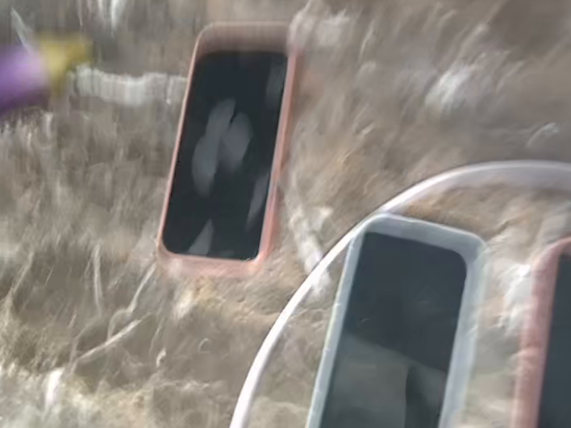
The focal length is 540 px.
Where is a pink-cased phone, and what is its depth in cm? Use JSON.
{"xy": [222, 37], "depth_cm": 38.3}
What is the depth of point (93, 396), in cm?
33.1
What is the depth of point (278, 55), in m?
0.37
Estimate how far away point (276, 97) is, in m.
0.36
